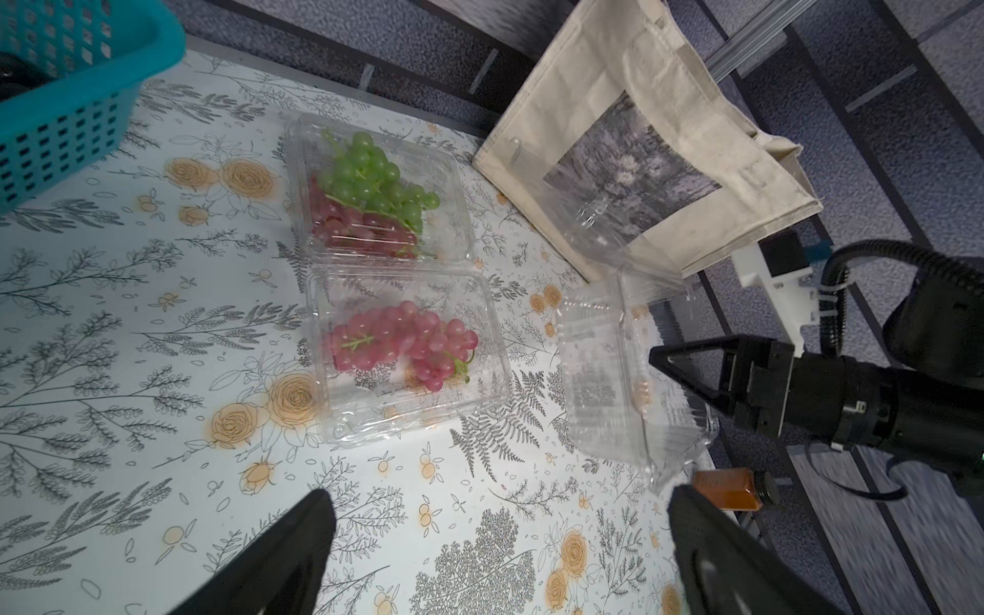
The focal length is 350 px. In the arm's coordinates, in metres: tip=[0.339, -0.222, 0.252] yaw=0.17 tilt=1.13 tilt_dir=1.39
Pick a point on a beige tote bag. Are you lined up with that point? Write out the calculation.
Beige tote bag: at (633, 165)
Where the gripper would land if it went straight down: (311, 518)
Error right in the picture ≈ 0.238 m
Error up in the picture ≈ 0.351 m
Picture right, in the arm's axes = (cos(yaw), sin(yaw)) = (cos(0.17), sin(0.17)) = (0.986, 0.169)
Picture up, in the arm's axes = (-sin(yaw), cos(yaw)) = (-0.169, 0.986)
Move = error right · picture right + error up · picture up = 0.238 · (0.986, 0.169) + 0.351 · (-0.169, 0.986) = (0.175, 0.386) m
Target = tip + move = (0.339, -0.222) + (0.175, 0.386) = (0.514, 0.164) m
Length of the move = √(0.175² + 0.386²) = 0.424 m
Lined up (within 0.02 m)? 0.424 ≥ 0.02, so no
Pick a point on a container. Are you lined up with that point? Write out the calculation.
Container: at (377, 402)
Where the gripper would land if it went straight down: (311, 518)
Error right in the picture ≈ 0.033 m
Error up in the picture ≈ 0.086 m
Picture right, in the arm's axes = (cos(yaw), sin(yaw)) = (cos(0.17), sin(0.17)) = (0.986, 0.169)
Picture up, in the arm's axes = (-sin(yaw), cos(yaw)) = (-0.169, 0.986)
Move = error right · picture right + error up · picture up = 0.033 · (0.986, 0.169) + 0.086 · (-0.169, 0.986) = (0.018, 0.090) m
Target = tip + move = (0.339, -0.222) + (0.018, 0.090) = (0.357, -0.132) m
Length of the move = √(0.018² + 0.090²) = 0.092 m
Lined up (within 0.02 m)? 0.092 ≥ 0.02, so no
